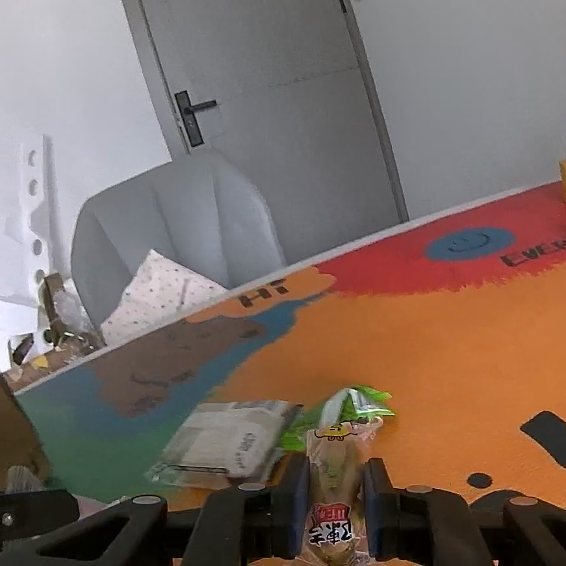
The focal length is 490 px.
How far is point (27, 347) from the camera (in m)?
1.648
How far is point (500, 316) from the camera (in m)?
0.345
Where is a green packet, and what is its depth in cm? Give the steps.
Pixel: (353, 403)
Edge pixels: (280, 436), (389, 393)
Apparent span = sqrt((389 - 280)**2 + (436 - 393)**2) = 117 px
Actual span ~ 6.6 cm
Distance from the camera = focal length * actual span / apparent span = 490 * 6.6 / 117 = 27.6 cm
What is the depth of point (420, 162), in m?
1.785
